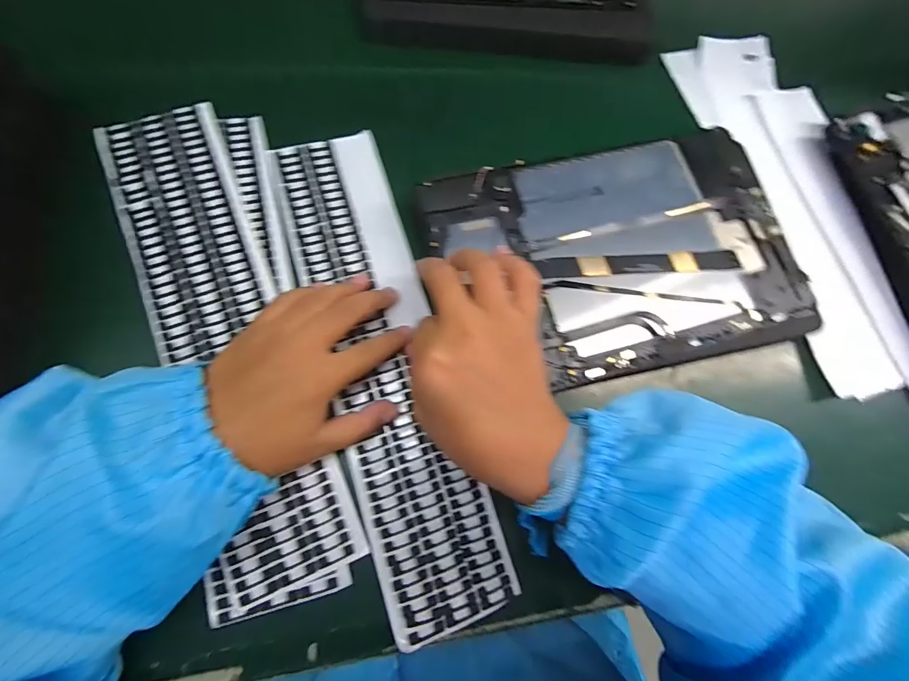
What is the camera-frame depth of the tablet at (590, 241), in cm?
26.1
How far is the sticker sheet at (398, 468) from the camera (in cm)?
25.1
